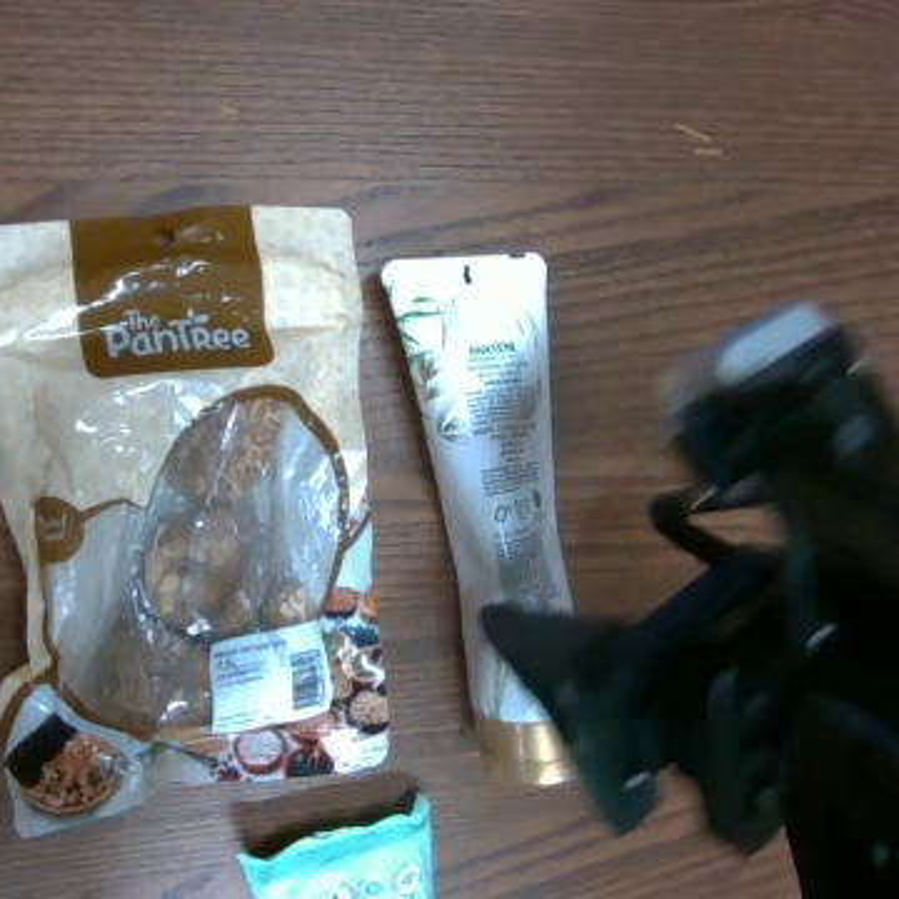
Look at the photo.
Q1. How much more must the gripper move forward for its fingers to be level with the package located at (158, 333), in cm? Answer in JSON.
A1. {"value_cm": 21.4}

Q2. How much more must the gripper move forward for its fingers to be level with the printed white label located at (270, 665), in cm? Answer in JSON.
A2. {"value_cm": 17.5}

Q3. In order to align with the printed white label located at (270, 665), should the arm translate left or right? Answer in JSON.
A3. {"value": "left"}

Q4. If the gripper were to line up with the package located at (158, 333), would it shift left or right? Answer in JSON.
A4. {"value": "left"}

